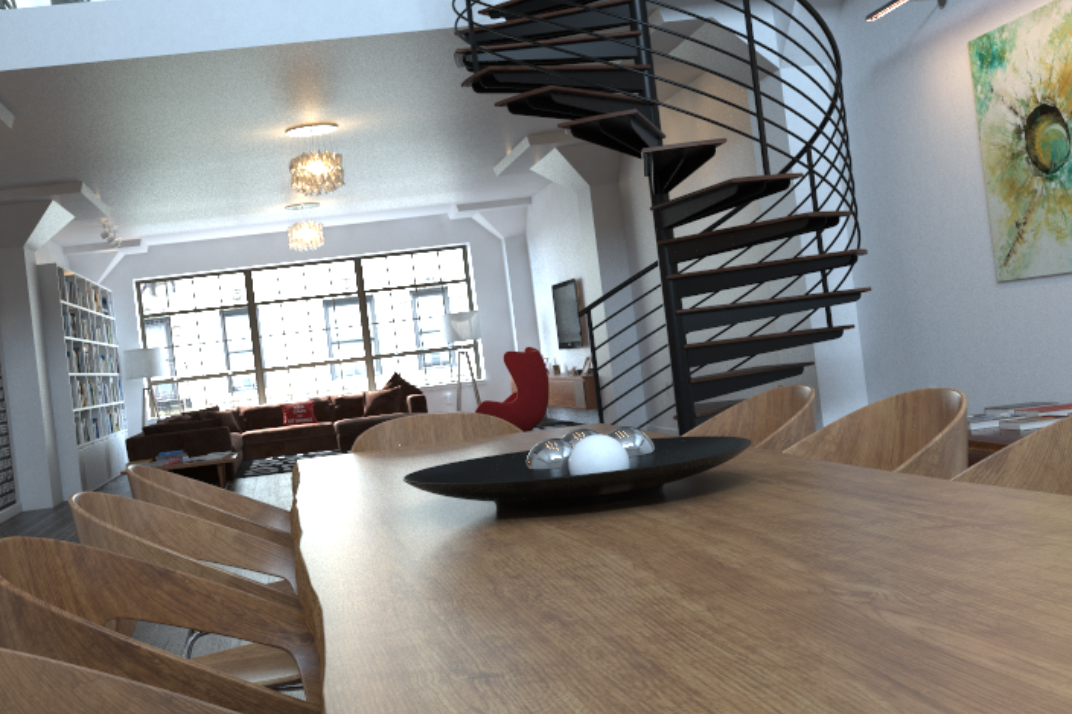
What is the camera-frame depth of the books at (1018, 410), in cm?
613.8
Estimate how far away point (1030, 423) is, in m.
5.474
